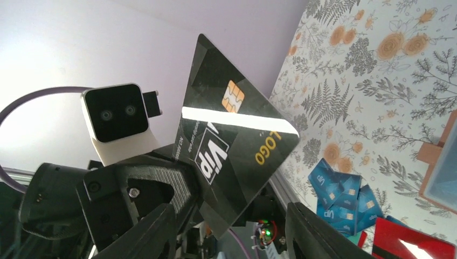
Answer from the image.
In gripper coordinates, the vertical delta from the gripper's pointing axis to the black VIP card seen at (237, 137) is 3.3 centimetres up.
Laterally, the red VIP card seen at (402, 243) lies away from the gripper tips by 20.2 centimetres right.
From the viewpoint of this photo, the red VIP card seen at (402, 243) is 27.5 centimetres away.
The end-effector-frame vertical offset from the gripper line to the red VIP card seen at (402, 243) comes out to 16.7 centimetres down.
